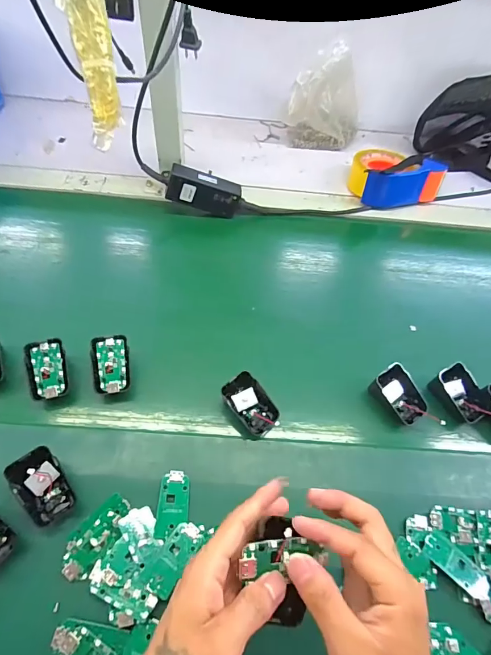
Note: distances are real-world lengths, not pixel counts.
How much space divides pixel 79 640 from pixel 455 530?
0.376 m

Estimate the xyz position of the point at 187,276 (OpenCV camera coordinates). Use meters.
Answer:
(-0.116, -0.104, 0.778)

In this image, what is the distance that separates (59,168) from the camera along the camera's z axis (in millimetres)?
702

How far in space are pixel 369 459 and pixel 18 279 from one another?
1.804 ft

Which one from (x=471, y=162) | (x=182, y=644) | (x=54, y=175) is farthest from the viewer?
(x=471, y=162)

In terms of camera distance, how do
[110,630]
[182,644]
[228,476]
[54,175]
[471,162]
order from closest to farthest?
[182,644] → [110,630] → [228,476] → [54,175] → [471,162]

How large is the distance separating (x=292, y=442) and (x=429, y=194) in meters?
0.512

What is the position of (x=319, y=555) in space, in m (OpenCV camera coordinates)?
(0.053, 0.163, 0.277)

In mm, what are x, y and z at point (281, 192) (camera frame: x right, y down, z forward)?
(63, -236, 676)

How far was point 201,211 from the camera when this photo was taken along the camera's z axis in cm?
65.0

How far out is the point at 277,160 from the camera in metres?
0.757

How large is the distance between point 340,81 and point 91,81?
0.683 metres

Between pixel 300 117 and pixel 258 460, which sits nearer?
pixel 258 460

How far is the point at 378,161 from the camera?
0.712 meters

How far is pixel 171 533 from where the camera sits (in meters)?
0.381

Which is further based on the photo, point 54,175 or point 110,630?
point 54,175

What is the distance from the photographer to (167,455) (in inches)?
16.38

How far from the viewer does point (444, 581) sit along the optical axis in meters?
0.381

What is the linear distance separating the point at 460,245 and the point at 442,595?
61.6 cm

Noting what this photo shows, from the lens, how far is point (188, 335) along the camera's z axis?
807 mm

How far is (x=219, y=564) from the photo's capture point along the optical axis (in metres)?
0.255

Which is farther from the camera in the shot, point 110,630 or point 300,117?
point 300,117

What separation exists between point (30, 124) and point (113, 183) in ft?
0.886
